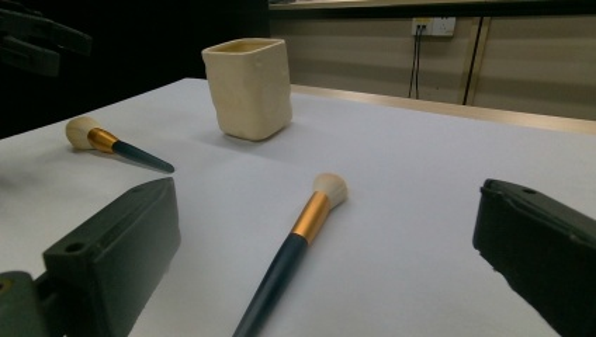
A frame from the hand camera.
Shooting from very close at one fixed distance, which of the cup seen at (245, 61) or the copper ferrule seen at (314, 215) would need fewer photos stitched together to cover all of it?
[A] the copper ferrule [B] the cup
[A] the copper ferrule

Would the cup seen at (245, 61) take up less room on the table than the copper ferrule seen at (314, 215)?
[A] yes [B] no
[B] no

